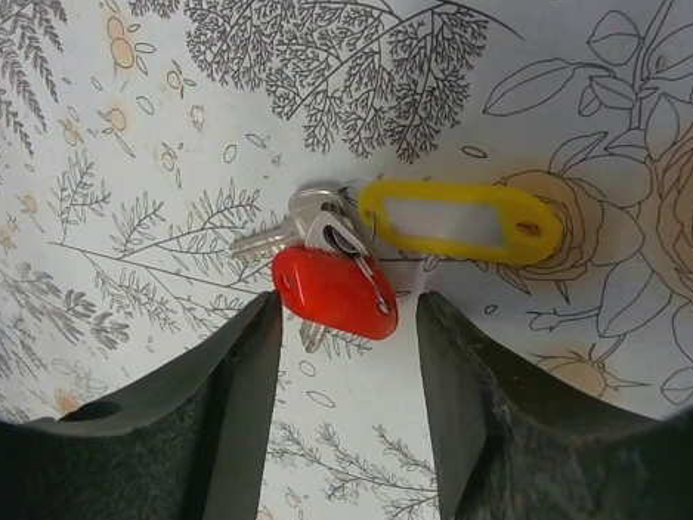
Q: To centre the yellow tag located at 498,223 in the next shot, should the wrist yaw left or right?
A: right
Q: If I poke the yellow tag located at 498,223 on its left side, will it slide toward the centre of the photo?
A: no
